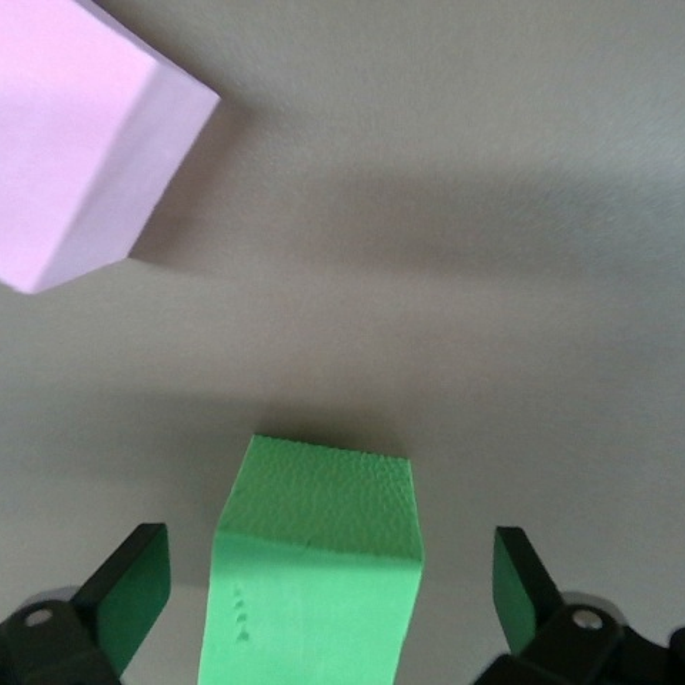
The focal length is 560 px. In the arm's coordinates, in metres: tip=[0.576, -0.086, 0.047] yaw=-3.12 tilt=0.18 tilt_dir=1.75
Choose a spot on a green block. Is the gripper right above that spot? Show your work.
Green block: at (316, 572)
Where the gripper would land: (330, 557)
Error right in the image: about -0.004 m
Error up in the image: about 0.002 m
Image right, in the arm's axes = (cos(yaw), sin(yaw)) = (cos(-3.12), sin(-3.12)) = (-1.000, -0.022)
Image up, in the arm's axes = (-sin(yaw), cos(yaw)) = (0.022, -1.000)
Move = error right * image right + error up * image up = -0.004 * (-1.000, -0.022) + 0.002 * (0.022, -1.000) = (0.004, -0.002) m
Target = tip + move = (0.576, -0.086) + (0.004, -0.002) = (0.580, -0.088) m
Length of the move = sqrt(0.004^2 + (-0.002)^2) = 0.004 m
Lined up (within 0.02 m)? 0.004 < 0.02, so yes
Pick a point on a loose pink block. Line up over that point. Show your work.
Loose pink block: at (40, 129)
Where the gripper would land: (330, 557)
Error right in the image: about -0.057 m
Error up in the image: about 0.119 m
Image right, in the arm's axes = (cos(yaw), sin(yaw)) = (cos(-3.12), sin(-3.12)) = (-1.000, -0.022)
Image up, in the arm's axes = (-sin(yaw), cos(yaw)) = (0.022, -1.000)
Move = error right * image right + error up * image up = -0.057 * (-1.000, -0.022) + 0.119 * (0.022, -1.000) = (0.060, -0.118) m
Target = tip + move = (0.576, -0.086) + (0.060, -0.118) = (0.636, -0.204) m
Length of the move = sqrt(0.060^2 + (-0.118)^2) = 0.132 m
Lined up already (within 0.02 m)? 0.132 >= 0.02, so no
